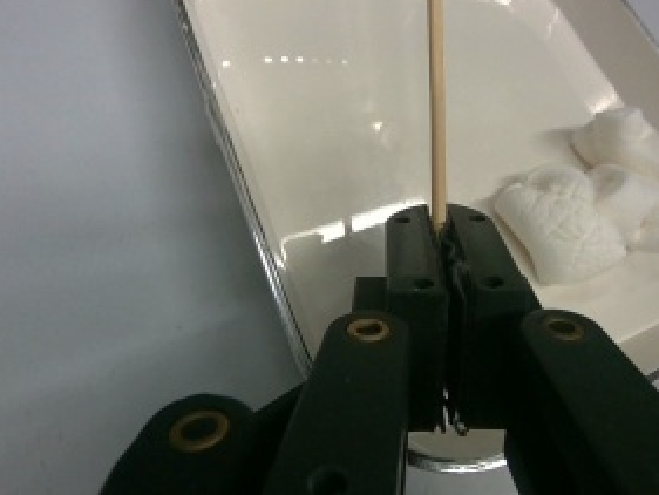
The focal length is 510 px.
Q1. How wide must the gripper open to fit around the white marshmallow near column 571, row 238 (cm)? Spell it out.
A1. Two centimetres

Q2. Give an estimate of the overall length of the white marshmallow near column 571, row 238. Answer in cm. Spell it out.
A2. Three centimetres

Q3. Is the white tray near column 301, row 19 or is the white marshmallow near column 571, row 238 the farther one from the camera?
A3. The white tray

